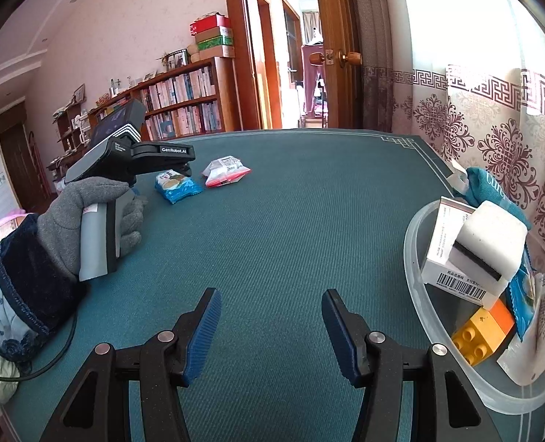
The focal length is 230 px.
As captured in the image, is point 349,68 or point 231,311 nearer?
point 231,311

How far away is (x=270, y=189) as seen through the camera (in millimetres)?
299

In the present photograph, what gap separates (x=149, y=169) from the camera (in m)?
0.237

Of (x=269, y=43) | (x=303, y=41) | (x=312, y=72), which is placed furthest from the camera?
(x=303, y=41)

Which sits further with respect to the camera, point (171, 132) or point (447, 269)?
point (171, 132)

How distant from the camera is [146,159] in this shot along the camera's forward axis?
212 millimetres

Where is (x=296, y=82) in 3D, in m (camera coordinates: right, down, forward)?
(0.329, -1.905, 2.681)

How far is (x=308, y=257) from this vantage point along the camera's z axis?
19.5 cm

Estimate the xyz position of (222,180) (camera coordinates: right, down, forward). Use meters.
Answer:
(-0.070, -0.058, 0.311)

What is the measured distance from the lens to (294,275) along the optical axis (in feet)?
0.597

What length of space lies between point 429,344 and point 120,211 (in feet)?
0.993

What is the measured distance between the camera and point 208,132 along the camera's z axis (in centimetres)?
145.8

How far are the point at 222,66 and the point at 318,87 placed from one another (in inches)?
64.35

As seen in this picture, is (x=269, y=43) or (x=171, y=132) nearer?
(x=171, y=132)

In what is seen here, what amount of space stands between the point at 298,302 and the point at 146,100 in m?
1.940

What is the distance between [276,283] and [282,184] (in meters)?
0.164

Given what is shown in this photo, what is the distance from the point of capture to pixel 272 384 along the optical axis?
11.2cm

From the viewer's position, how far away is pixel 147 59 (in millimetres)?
1323

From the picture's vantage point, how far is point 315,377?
0.369ft

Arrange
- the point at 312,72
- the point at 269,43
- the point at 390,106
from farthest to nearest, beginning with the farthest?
1. the point at 312,72
2. the point at 269,43
3. the point at 390,106

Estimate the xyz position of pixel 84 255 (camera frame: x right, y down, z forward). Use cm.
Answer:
(-17.1, 2.8, 15.2)

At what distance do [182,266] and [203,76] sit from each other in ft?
4.914

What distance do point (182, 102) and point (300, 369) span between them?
1699 millimetres
